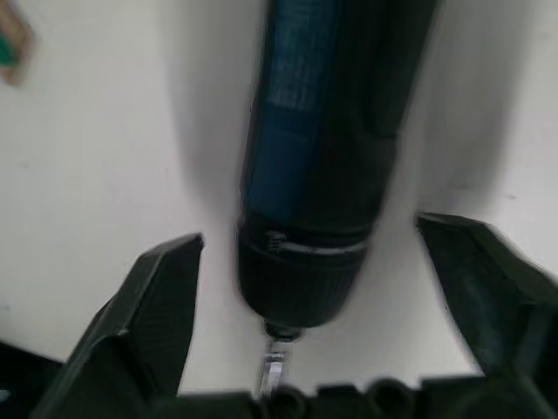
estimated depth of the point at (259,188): 85 millimetres.
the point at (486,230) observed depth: 81 millimetres.
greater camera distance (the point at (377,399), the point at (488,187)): The point at (488,187).
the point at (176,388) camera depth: 79 millimetres.
